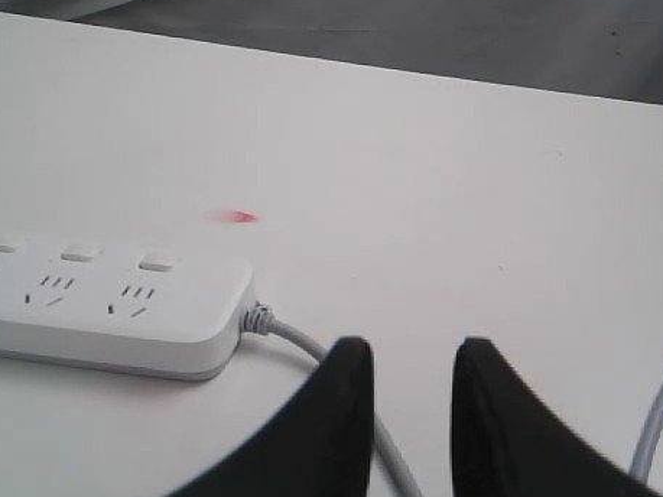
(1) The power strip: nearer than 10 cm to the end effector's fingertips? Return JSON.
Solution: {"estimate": false}
